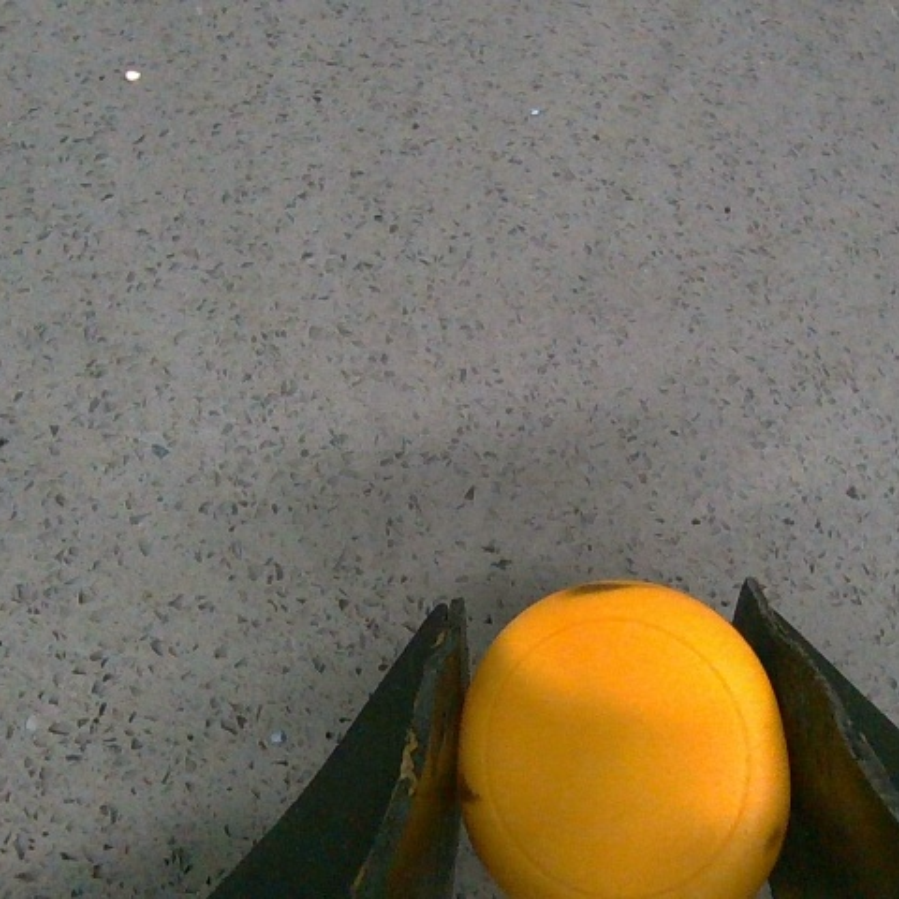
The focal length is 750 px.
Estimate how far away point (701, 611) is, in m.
0.085
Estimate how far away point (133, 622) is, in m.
0.147
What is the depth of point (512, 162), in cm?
21.9
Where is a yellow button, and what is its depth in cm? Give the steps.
Pixel: (622, 748)
Edges: (461, 740), (783, 740)
Size in the image = 783 − 461 = 322 px
Actual size ≈ 3.3 cm
Depth = focal length × actual size ÷ size in the image = 750 × 3.3 ÷ 322 = 7.7 cm
